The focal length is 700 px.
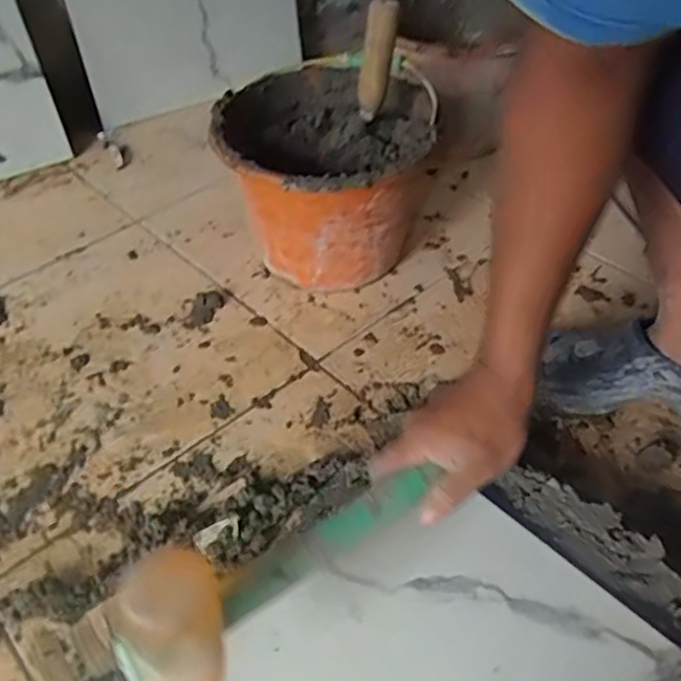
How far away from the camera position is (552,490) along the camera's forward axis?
0.61m

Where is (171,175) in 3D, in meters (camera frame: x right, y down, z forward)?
(-0.271, -0.264, 1.123)

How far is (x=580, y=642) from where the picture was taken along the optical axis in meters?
0.52

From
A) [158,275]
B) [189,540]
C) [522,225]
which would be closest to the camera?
[522,225]

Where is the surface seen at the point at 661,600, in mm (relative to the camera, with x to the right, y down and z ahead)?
(248, 201, 541)

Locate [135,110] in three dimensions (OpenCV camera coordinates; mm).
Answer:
(-358, -402, 1227)

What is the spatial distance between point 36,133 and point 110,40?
0.637 feet

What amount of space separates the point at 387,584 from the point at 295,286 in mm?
454

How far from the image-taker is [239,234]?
100.4cm

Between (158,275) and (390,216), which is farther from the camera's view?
(158,275)

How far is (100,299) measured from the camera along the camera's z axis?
908mm

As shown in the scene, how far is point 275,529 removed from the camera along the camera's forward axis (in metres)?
0.65

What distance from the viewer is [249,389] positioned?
2.587 ft

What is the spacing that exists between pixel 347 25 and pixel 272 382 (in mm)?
954

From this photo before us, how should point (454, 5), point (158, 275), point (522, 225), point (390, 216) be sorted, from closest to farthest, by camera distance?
point (522, 225) < point (390, 216) < point (158, 275) < point (454, 5)

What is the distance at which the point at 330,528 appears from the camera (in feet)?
1.46

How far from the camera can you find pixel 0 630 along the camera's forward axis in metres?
0.60

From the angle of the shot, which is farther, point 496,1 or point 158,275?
point 496,1

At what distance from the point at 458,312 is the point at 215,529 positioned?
40.4 cm

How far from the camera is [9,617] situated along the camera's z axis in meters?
0.61

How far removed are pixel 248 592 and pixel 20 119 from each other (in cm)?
96.8

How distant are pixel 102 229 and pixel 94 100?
30.8cm

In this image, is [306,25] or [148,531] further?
[306,25]
